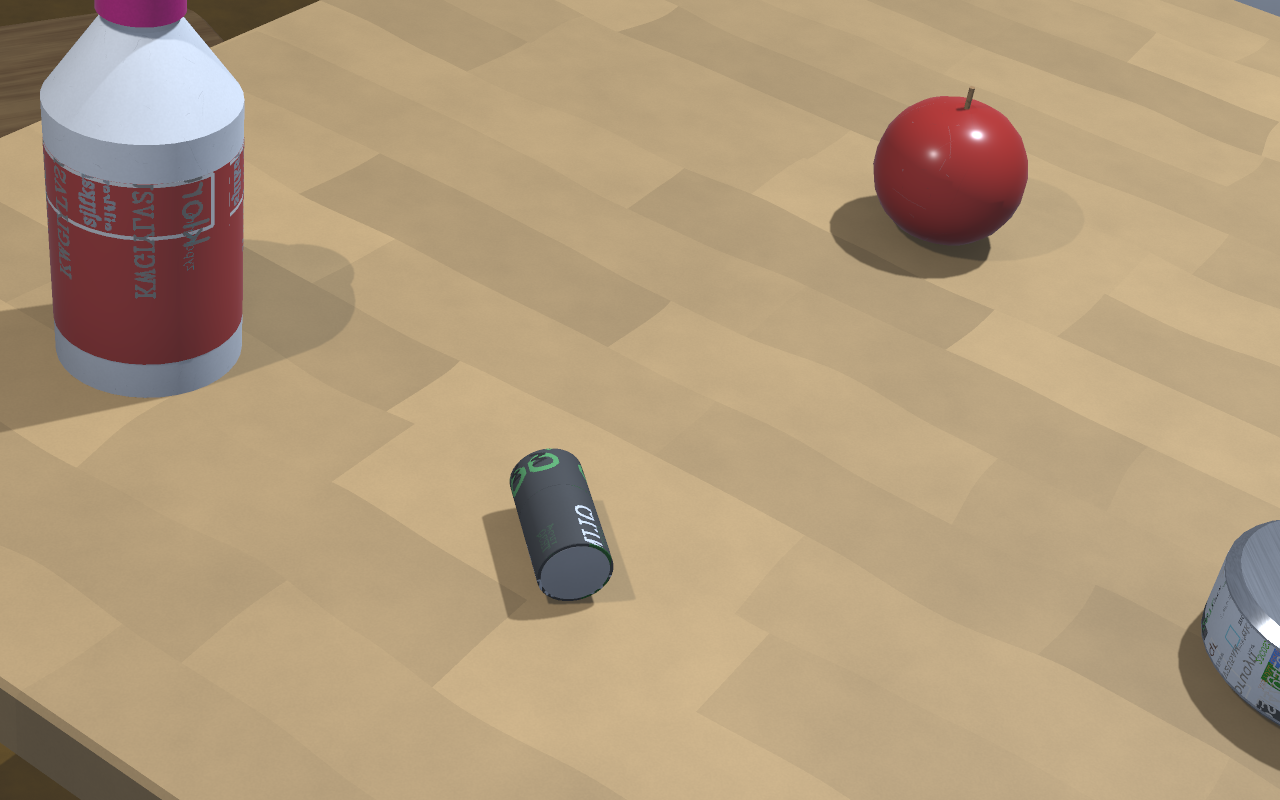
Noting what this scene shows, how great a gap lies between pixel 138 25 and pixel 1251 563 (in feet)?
1.354

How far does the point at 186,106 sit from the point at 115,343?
9.5cm

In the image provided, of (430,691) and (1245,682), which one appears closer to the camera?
(430,691)

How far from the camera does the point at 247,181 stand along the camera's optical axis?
0.815 meters

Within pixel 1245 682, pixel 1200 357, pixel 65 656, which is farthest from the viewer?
pixel 1200 357

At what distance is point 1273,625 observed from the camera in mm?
618

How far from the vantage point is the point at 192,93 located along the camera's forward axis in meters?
0.633

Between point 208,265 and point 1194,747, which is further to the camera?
point 208,265

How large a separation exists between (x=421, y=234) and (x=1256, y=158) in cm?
44.0

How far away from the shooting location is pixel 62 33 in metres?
1.898

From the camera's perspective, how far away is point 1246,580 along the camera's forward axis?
633 millimetres

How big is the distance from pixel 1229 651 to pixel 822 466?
6.33 inches

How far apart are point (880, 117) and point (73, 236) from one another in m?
0.436

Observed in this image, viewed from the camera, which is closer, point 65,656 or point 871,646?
point 65,656

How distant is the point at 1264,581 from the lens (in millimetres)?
634

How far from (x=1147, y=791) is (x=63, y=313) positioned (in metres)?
0.407

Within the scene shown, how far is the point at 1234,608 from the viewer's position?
63.1 cm

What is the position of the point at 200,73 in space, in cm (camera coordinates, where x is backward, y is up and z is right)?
(-63.7, 11.0, -14.8)

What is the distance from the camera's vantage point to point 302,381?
0.708 meters

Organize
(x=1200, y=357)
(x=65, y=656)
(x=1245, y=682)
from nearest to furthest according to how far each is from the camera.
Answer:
(x=65, y=656), (x=1245, y=682), (x=1200, y=357)

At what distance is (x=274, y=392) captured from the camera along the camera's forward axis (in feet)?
2.299

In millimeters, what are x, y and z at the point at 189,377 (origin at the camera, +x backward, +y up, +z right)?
(-690, 8, -164)

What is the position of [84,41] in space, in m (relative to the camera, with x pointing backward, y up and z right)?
(-0.632, 0.120, -0.186)
